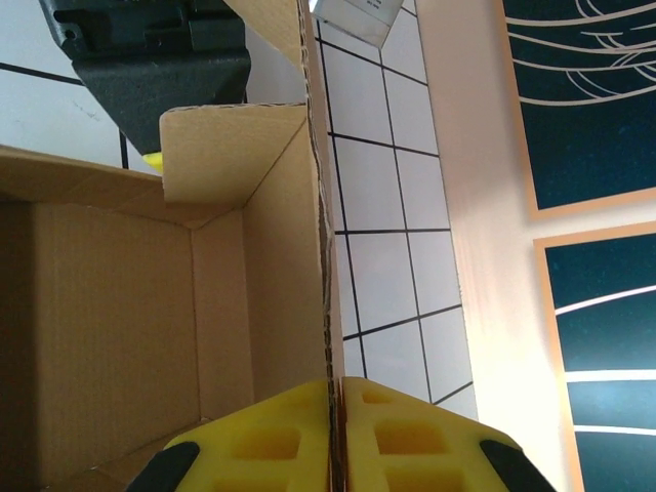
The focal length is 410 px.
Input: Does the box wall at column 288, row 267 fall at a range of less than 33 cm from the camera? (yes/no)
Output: Yes.
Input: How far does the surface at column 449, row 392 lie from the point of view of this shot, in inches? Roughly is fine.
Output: 19 in.
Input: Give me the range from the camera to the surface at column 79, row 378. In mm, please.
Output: 220 mm.
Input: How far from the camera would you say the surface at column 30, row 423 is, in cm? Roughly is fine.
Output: 20 cm.
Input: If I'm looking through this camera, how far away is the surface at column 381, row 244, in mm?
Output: 433 mm.
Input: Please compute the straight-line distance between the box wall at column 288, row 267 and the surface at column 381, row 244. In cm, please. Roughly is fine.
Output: 27 cm.
